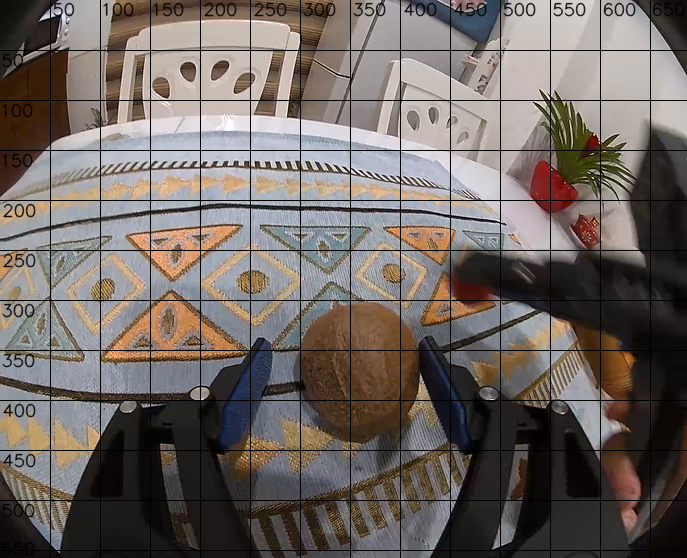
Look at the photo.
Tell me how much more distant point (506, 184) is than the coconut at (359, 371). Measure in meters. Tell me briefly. Depth difference is 0.450 m.
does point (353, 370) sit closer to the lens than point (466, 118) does yes
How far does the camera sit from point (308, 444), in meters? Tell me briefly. 0.106 m.
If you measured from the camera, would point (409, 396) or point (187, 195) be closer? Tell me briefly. Going with point (409, 396).
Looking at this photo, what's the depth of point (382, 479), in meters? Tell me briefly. I'd estimate 0.103 m.
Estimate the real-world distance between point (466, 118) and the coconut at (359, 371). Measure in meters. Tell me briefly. Close to 0.724 m.
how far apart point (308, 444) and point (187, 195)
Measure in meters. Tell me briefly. Roughly 0.188 m in a straight line.
